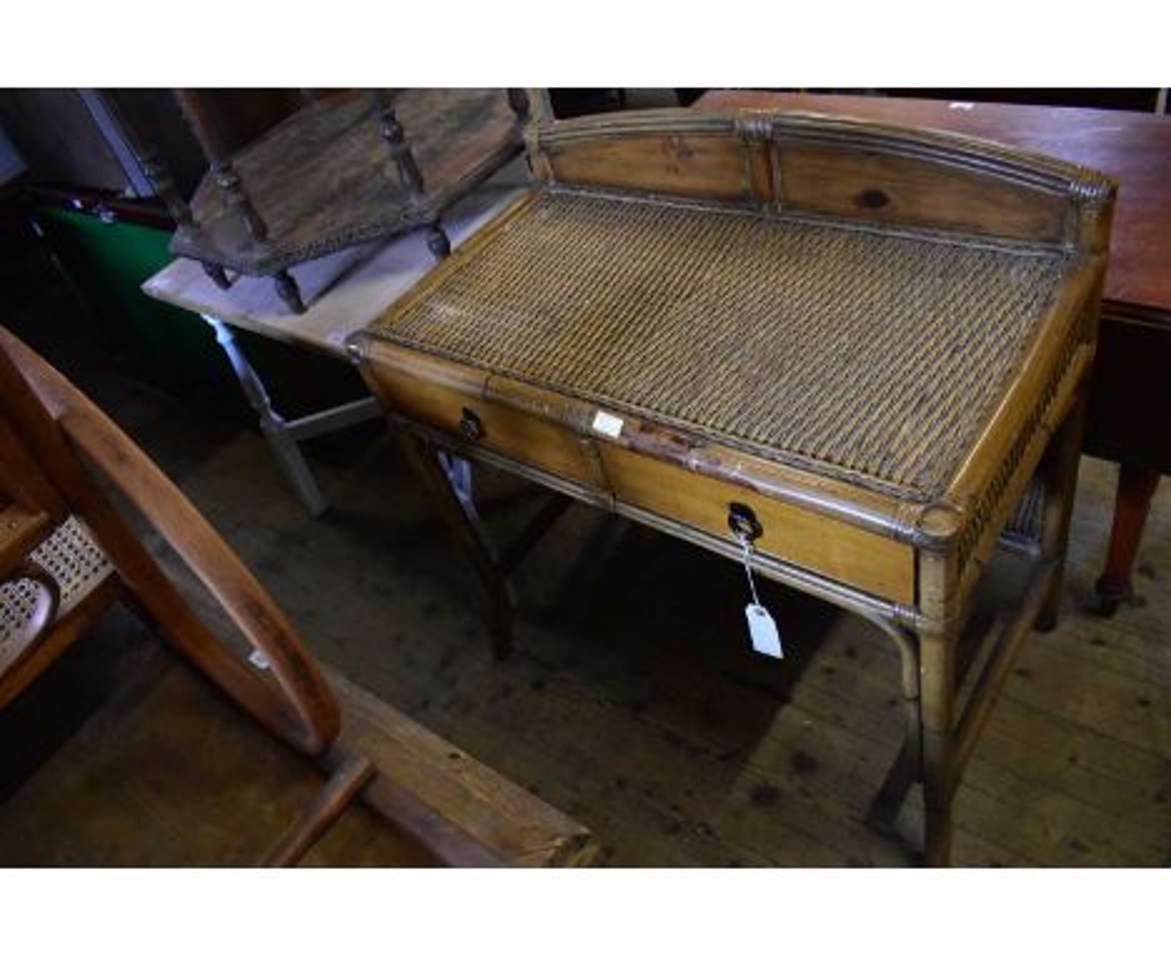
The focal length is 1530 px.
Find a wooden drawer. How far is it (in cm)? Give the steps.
Pixel: (774, 519)
Edges: (604, 464), (914, 579)
Size in pixels = sqrt((914 - 604)**2 + (579 - 464)**2) = 331 px
Physical size ~ 39.5 cm
Distance from the camera = focal length * physical size / size in pixels = 1530 * 39.5 / 331 = 182.6 cm
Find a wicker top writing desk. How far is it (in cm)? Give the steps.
Pixel: (781, 366)
Edges: (429, 276), (1074, 456)
Size in pixels = sqrt((1074 - 429)**2 + (456 - 276)**2) = 670 px
Physical size ~ 84.0 cm
Distance from the camera = focal length * physical size / size in pixels = 1530 * 84.0 / 670 = 191.8 cm
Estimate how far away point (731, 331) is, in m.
1.932
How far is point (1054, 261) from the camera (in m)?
1.854
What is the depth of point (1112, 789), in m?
2.312
